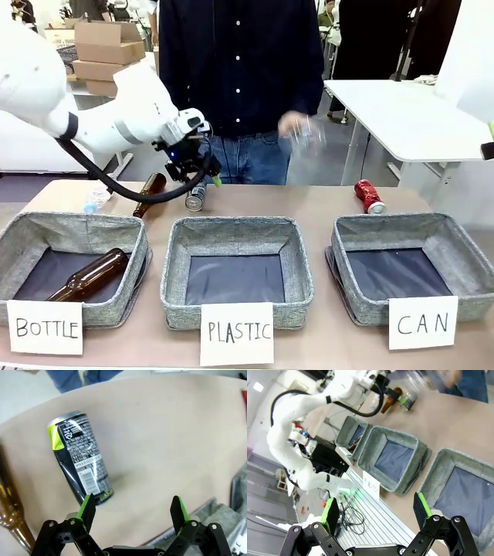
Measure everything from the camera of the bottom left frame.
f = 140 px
Depth-wise, of point 187,539 and the black can at pixel 81,461, the nearer is point 187,539.
From the viewpoint of this photo, point 225,484 is 32.0cm away.
The black can at pixel 81,461 and point 225,484 are 37.9cm apart.
For point 31,513 versus point 194,396, the deeper object is point 194,396.
